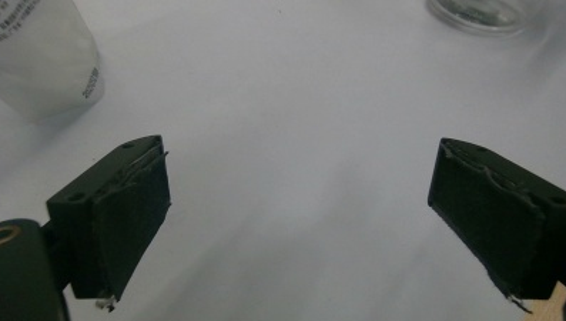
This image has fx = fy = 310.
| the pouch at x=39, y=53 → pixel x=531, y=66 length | 29.8 centimeters |
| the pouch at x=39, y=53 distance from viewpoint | 14.2 centimeters |
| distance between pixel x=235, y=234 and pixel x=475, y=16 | 23.4 centimeters |
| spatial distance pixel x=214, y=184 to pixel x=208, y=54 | 10.1 centimeters |
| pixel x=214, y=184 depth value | 14.9 centimeters |
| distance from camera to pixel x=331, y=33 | 22.7 centimeters |
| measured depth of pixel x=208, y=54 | 20.5 centimeters |
